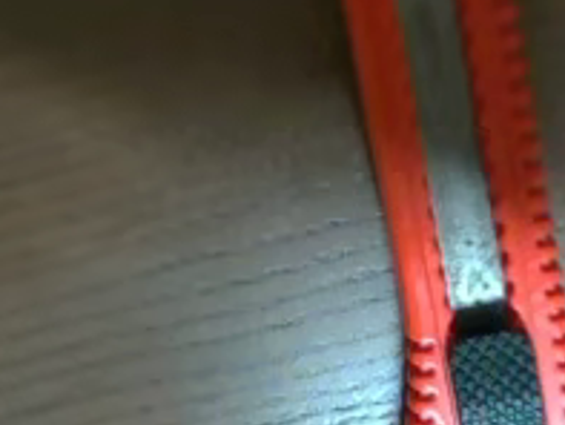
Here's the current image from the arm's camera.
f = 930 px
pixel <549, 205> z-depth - 14.8 cm
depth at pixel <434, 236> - 14.0 cm
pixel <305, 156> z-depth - 14.8 cm
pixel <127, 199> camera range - 15.0 cm
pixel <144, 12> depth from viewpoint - 14.5 cm
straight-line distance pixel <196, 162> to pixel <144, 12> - 2.4 cm
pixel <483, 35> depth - 13.4 cm
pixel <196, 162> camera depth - 14.8 cm
